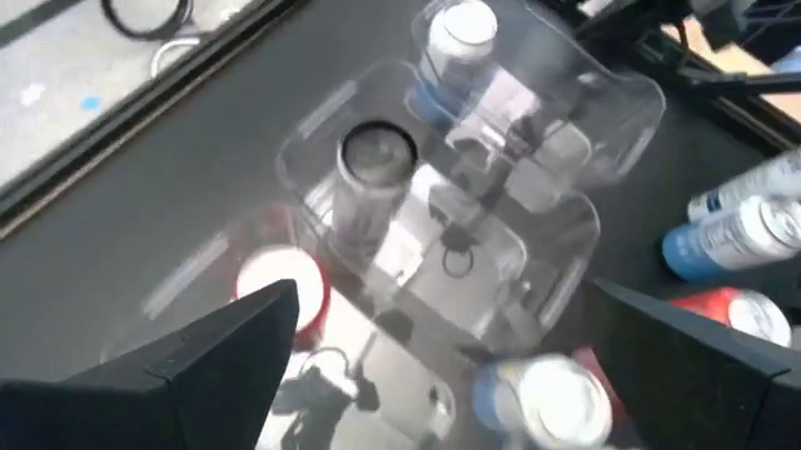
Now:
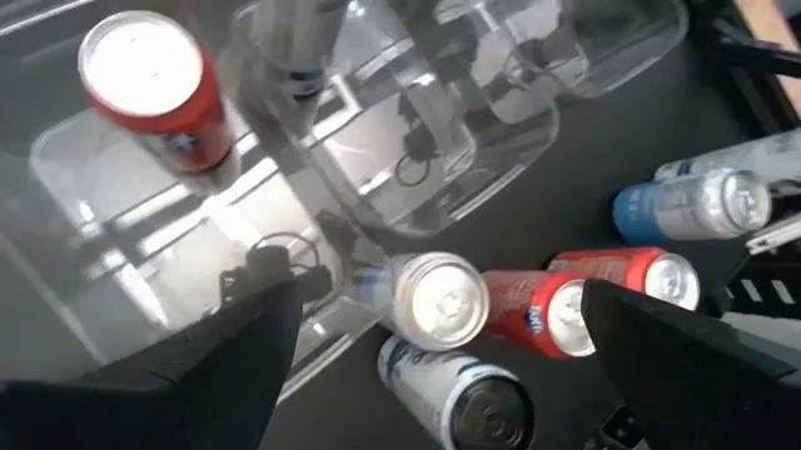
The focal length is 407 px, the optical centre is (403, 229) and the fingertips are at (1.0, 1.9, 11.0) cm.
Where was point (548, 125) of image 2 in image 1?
[591, 219]
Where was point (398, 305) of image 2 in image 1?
[531, 423]
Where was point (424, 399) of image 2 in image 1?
out of view
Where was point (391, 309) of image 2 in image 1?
[526, 432]
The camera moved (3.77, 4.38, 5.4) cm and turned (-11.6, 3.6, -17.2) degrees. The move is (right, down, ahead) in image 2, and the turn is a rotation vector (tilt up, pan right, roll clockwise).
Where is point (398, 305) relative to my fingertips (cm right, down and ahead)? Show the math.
Match in image 1: (531, 423)
Lens distortion: small
Without the rotation = (531, 423) rotated by (11.6, -3.6, 17.2) degrees = (450, 351)
Shift in x = 450 - 398 = 52 px
Pixels from centre = 450 - 403 = 47 px
Depth = (focal length * move right - pixels from centre * move ahead) / shift = (407 * 3.77 - 47 * 5.4) / 52 = (1534.39 - 253.8) / 52 = 1280.59 / 52 = 24.6 cm
Right of the camera = (x - centre x) * depth / focal length = (398 - 403) * 24.6 / 407 = -0.3 cm
Down from the camera = (y - centre y) * depth / focal length = (305 - 229) * 24.6 / 407 = 4.6 cm
Offset = (right, down, depth) - fingertips = (-0.3, 4.6, 24.6) - (1.0, 1.9, 11.0) = (-1.3, 2.7, 13.6) cm
Between the fingers? no
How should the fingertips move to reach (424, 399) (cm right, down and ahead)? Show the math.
Match in image 1: out of view, so can't triangulate
Estimated depth ≈ 25.0 cm
Right of the camera = (x - centre x) * depth / focal length = (424 - 403) * 25.0 / 407 = 1.3 cm
Down from the camera = (y - centre y) * depth / focal length = (399 - 229) * 25.0 / 407 = 10.4 cm
Offset = (right, down, depth) - fingertips = (1.3, 10.4, 25.0) - (1.0, 1.9, 11.0) = (0.3, 8.5, 14.0) cm
Between the fingers? no
